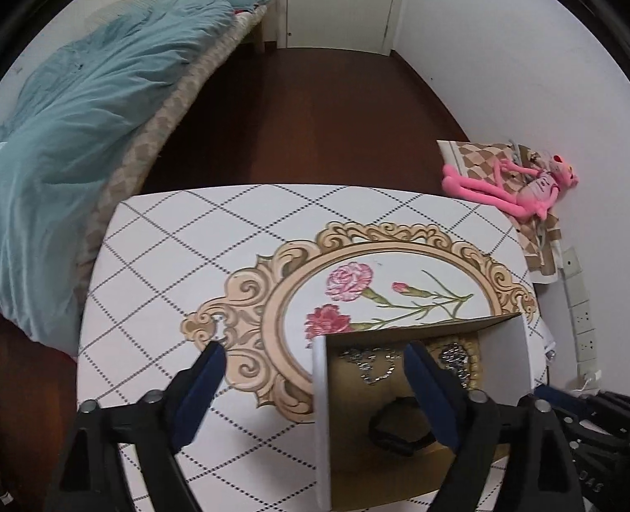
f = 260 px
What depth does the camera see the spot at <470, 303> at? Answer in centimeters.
Roughly 24.0 centimeters from the viewpoint.
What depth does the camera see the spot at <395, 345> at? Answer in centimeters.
Roughly 21.3 centimeters from the viewpoint.
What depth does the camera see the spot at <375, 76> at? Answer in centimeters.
Roughly 140.3 centimeters from the viewpoint.
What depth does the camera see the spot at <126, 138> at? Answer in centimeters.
Roughly 30.2 centimeters from the viewpoint.
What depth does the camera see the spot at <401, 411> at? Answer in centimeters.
Roughly 18.6 centimeters from the viewpoint.
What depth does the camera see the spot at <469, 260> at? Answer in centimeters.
Roughly 26.3 centimeters from the viewpoint.
